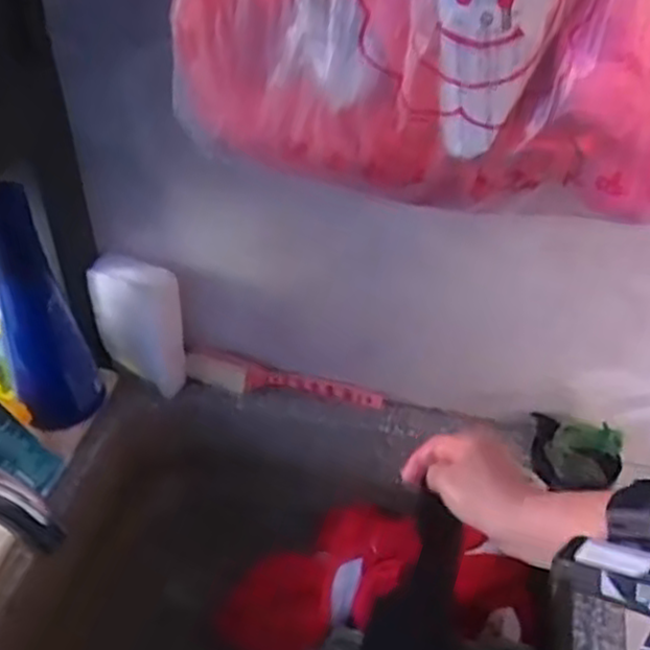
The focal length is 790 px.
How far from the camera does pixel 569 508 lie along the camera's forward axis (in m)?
0.565

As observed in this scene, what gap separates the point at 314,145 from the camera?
1.551ft

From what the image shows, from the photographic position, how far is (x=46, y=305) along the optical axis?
0.740 meters

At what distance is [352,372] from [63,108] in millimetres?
398

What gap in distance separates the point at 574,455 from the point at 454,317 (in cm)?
17.5

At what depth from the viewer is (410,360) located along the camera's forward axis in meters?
0.832

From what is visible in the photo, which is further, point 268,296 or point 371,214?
point 268,296

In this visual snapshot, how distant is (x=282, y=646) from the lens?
0.849 metres

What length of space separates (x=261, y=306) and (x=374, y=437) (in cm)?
18.3

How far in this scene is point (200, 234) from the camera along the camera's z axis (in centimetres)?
77.8

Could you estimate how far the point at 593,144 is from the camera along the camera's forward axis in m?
0.427

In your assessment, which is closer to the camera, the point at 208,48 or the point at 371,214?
the point at 208,48

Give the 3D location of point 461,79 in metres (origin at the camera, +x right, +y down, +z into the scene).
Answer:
(0.071, -0.128, 0.417)

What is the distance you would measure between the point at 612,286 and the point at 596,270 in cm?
2.7

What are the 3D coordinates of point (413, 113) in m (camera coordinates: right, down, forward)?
(0.048, -0.115, 0.433)

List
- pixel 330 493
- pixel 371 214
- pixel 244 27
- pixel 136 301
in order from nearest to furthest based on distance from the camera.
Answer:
pixel 244 27, pixel 371 214, pixel 136 301, pixel 330 493

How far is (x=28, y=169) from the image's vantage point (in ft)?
2.313

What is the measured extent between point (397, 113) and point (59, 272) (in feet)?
1.476

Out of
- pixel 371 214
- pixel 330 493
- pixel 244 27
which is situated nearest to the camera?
pixel 244 27

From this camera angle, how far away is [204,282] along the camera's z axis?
32.56 inches

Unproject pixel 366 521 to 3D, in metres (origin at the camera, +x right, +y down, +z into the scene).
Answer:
(0.044, 0.211, 0.841)

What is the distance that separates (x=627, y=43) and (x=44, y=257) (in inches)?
21.40

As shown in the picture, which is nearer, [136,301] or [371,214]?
[371,214]
